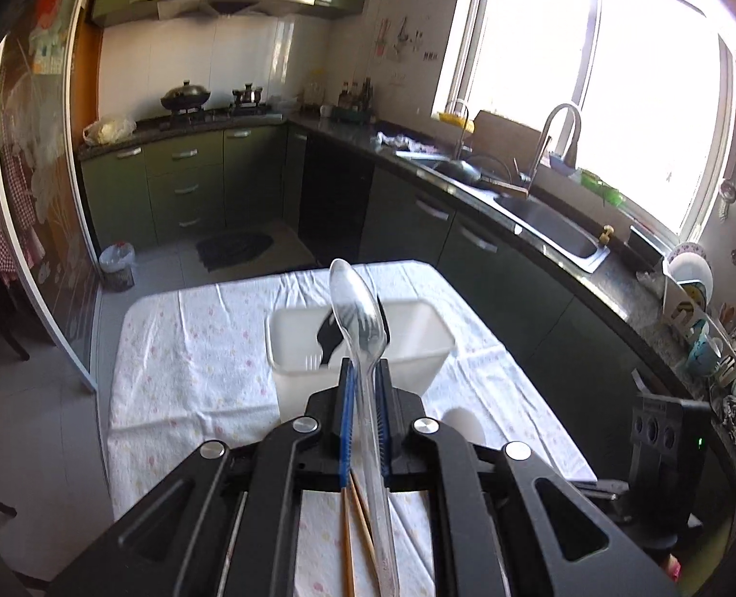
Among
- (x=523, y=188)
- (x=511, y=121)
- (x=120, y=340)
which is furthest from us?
(x=511, y=121)

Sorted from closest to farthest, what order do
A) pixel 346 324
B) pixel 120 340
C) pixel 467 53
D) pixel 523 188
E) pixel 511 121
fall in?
pixel 346 324 < pixel 120 340 < pixel 523 188 < pixel 511 121 < pixel 467 53

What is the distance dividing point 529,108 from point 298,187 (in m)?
1.31

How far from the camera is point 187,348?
0.35 metres

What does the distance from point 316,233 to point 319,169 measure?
0.36 meters

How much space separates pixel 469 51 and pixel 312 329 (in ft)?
5.63

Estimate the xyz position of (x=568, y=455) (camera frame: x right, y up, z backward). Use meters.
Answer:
(0.288, -0.225, -0.310)

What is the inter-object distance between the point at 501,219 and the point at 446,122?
36.44 inches

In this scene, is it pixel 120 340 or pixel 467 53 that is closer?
pixel 120 340

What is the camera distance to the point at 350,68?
63.15 inches

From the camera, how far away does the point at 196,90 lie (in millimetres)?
1173

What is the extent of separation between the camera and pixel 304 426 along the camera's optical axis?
78 mm

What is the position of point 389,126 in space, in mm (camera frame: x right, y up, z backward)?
(132, 1035, -1576)

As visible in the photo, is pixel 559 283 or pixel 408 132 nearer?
pixel 559 283

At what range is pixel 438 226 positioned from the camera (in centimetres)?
85.9

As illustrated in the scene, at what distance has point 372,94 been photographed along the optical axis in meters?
1.60

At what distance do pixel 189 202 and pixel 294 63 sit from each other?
1.31 metres

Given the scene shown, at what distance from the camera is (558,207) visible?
0.97 m

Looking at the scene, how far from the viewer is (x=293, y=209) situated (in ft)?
5.71

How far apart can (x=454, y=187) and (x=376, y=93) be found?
1.25 metres

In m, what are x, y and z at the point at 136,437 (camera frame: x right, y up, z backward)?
(-0.264, -0.161, -0.234)

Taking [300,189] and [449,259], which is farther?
[300,189]

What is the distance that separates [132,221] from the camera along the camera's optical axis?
1278 mm
